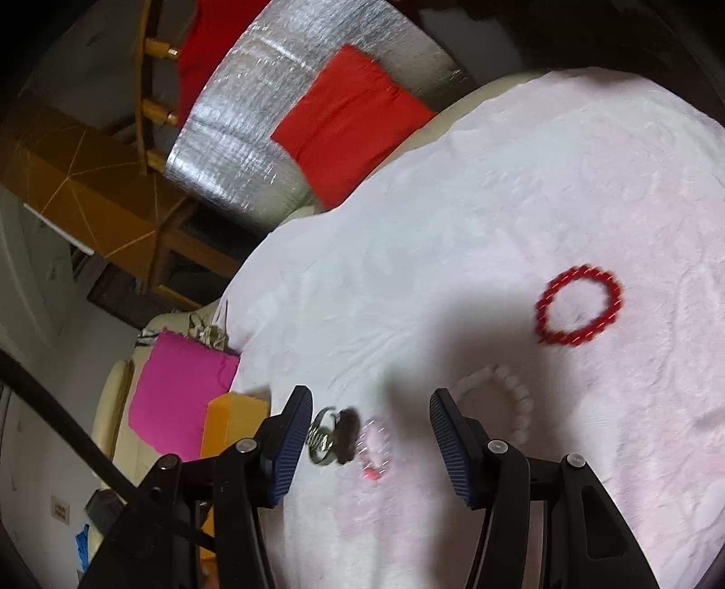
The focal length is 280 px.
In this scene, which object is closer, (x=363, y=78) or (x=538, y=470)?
(x=538, y=470)

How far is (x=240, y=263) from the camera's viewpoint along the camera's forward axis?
1.038 metres

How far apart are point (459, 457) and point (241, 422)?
38.3 centimetres

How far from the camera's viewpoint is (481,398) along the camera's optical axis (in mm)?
178

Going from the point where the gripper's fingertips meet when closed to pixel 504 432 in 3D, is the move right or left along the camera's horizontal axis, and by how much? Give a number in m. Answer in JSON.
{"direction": "right", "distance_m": 0.088}

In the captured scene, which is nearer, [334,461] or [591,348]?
[591,348]

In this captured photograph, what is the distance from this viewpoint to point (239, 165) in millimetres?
857

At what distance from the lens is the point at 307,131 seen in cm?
68.2

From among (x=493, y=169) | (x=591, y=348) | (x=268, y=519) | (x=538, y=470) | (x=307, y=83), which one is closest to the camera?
(x=538, y=470)

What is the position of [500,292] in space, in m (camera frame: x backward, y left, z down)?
(-0.203, -0.107, -0.020)

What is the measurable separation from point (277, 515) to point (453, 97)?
110.4 cm

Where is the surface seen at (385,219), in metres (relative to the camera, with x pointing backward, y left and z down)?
(-0.388, -0.028, -0.143)

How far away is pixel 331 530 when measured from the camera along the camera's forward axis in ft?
0.714

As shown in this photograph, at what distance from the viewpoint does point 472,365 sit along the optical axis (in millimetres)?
197

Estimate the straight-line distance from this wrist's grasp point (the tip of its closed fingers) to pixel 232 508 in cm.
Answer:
8.7

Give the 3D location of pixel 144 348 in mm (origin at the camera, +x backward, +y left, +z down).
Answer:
(-933, 974, 135)

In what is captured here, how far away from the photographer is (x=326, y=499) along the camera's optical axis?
0.243 m

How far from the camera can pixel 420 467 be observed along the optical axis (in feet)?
0.613

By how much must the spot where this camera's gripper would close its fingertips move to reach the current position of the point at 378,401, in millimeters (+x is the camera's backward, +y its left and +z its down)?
(-120, -10, 41)

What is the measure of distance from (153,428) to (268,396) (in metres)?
0.557

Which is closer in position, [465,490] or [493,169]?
[465,490]

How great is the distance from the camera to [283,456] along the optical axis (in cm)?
7.6

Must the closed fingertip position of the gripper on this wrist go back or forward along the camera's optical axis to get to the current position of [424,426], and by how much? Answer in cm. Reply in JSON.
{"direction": "forward", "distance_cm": 7.3}

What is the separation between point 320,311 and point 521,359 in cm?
31.0

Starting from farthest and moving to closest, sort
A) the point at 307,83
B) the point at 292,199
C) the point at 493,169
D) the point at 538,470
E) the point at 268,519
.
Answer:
1. the point at 292,199
2. the point at 307,83
3. the point at 268,519
4. the point at 493,169
5. the point at 538,470

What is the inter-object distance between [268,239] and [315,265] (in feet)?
0.932

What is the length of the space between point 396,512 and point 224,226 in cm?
117.4
